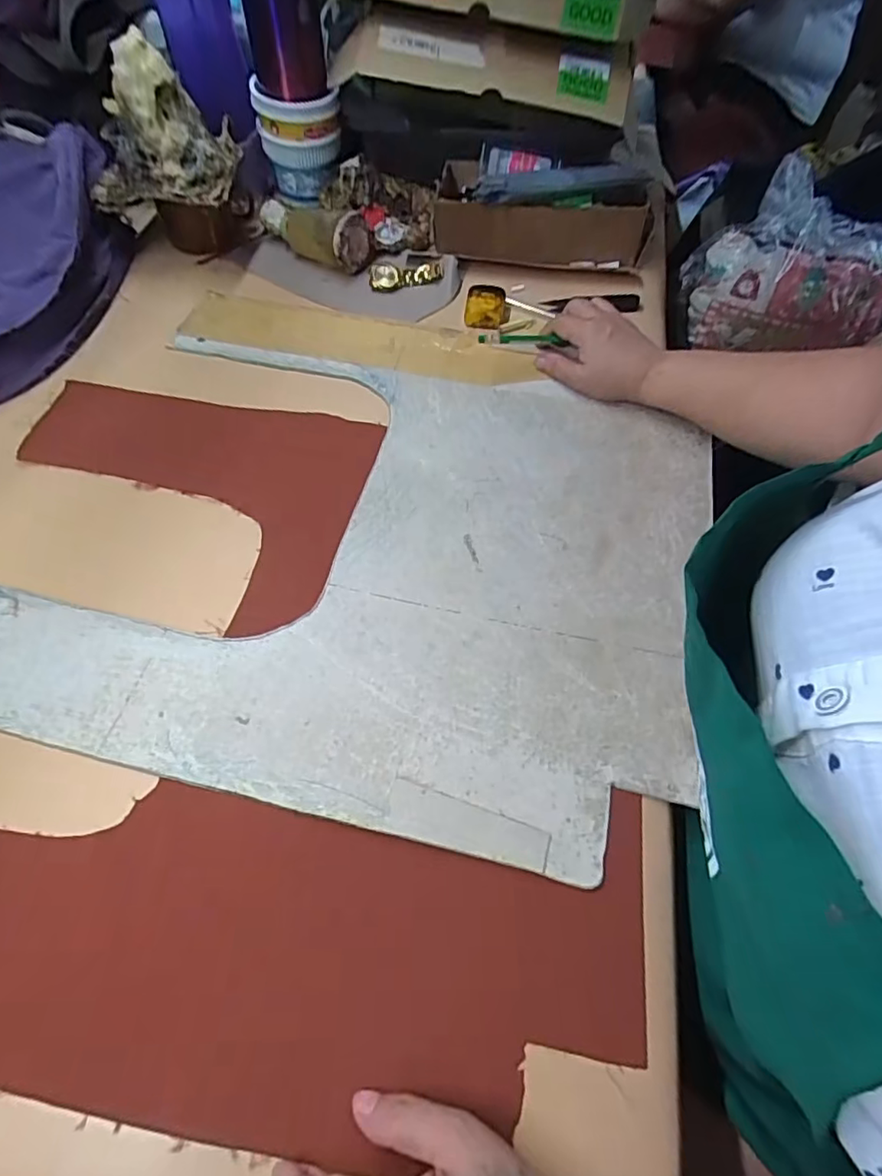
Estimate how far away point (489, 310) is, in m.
0.563
